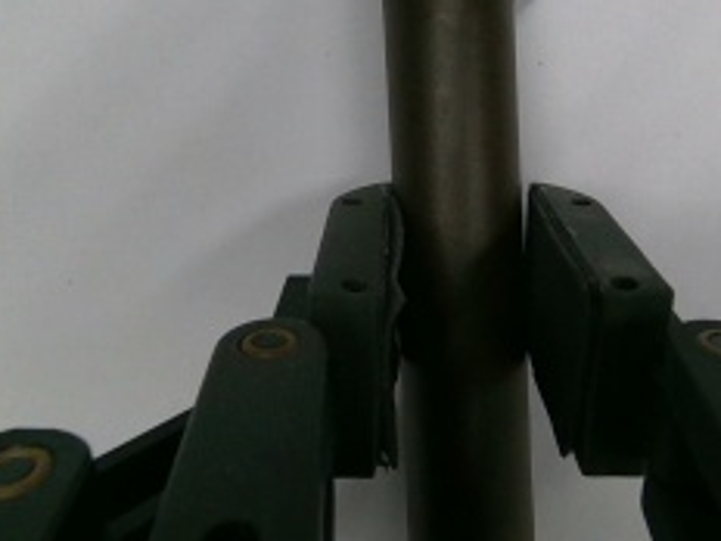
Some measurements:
how much behind the comb located at (458, 69) is the surface at (45, 138)
Answer in m.

0.028 m

hey which is further back, the surface at (393, 212) or the surface at (132, 265)

the surface at (132, 265)

what depth is the surface at (85, 293) at
Answer in m.

0.117 m

Please tell me the depth of the surface at (613, 321) as seen from the camera. Answer in m.

0.071 m

I'd like the distance from the camera to the surface at (334, 160). Answer in m.

0.110 m

Camera-to-surface at (113, 300) range in m?

0.117 m

Now find how far the comb located at (458, 69) is from the surface at (613, 321). Answer in m.

0.038 m

